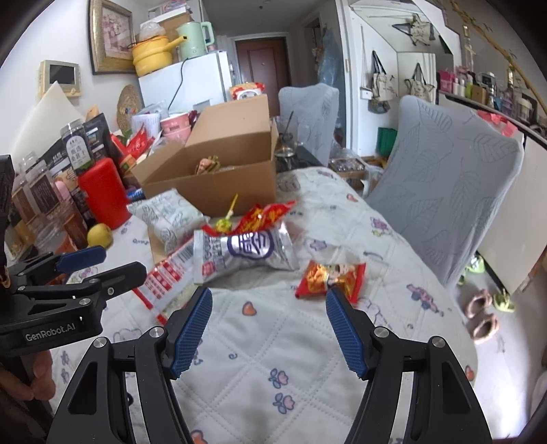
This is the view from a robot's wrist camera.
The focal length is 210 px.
The scene depth at the small red snack packet at pixel [330, 276] is 20.1 cm.
Along the camera's viewing axis, the spot at pixel [291, 380] is 15.0 cm out.
The camera sees the spot at pixel [137, 171] at a depth of 31.8 cm.
